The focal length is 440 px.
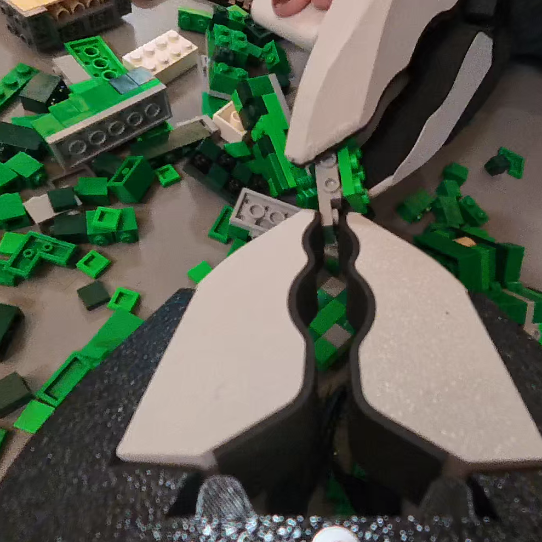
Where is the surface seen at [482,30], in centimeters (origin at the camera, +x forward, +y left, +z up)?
(14.4, -7.7, 8.6)

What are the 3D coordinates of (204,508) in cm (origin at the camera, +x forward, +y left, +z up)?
(6.0, 0.7, -3.0)

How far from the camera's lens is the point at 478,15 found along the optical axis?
0.149 metres

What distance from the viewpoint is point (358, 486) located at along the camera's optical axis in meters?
0.146

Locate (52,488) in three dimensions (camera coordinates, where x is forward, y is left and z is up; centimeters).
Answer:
(6.6, 2.8, -2.9)

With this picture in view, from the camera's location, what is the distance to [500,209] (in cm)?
22.0

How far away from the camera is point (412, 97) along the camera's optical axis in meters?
0.144

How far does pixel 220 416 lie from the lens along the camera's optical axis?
0.235 feet

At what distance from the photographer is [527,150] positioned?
246 mm

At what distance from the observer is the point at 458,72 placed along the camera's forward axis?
142 millimetres

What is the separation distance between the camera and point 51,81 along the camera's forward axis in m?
0.192

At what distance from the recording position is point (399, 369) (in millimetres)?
75
